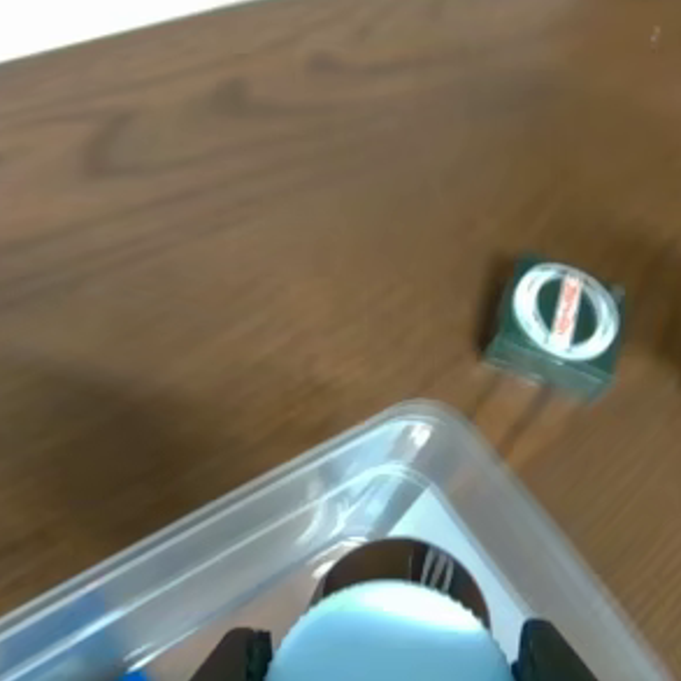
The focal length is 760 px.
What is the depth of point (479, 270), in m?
0.42
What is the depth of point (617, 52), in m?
0.57
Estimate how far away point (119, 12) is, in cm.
44.8
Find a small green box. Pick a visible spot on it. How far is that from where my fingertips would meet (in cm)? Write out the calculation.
Where the fingertips would meet: pixel (362, 666), depth ≈ 9.5 cm
Small green box: pixel (558, 326), depth ≈ 38.0 cm
Forward = object depth − fingertip depth = 38.0 − 9.5 = 28.5 cm
Right of the fingertips ≈ 9.6 cm
Down from the fingertips ≈ -7.0 cm
Straight-line distance = √(forward² + right² + down²) = √(28.5² + 9.6² + (-7.0)²) = 30.9 cm
